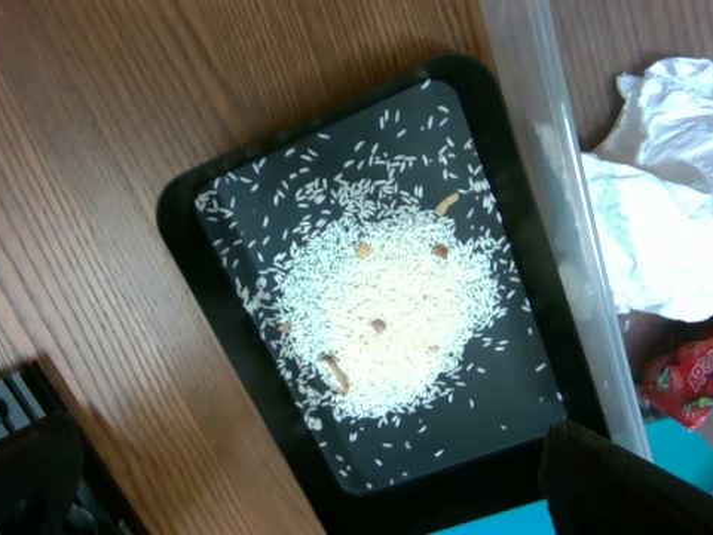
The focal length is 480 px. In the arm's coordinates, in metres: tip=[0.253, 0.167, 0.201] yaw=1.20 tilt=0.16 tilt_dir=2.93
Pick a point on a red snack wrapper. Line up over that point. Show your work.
Red snack wrapper: pixel (689, 378)
Going straight down, the gripper lands at: (325, 220)
Gap right in the picture ~ 0.216 m
Gap up in the picture ~ -0.083 m
Picture right, in the arm's axes = (cos(yaw), sin(yaw)) = (cos(1.20), sin(1.20)) = (0.362, 0.932)
Picture up, in the arm's axes = (-sin(yaw), cos(yaw)) = (-0.932, 0.362)
Move = gap right * picture right + gap up * picture up = 0.216 * (0.362, 0.932) + (-0.083) * (-0.932, 0.362) = (0.156, 0.171) m
New position = tip + move = (0.253, 0.167) + (0.156, 0.171) = (0.409, 0.338) m
Length of the move = sqrt(0.156**2 + 0.171**2) = 0.231 m
Lined up already (within 0.02 m)? 0.231 >= 0.02, so no
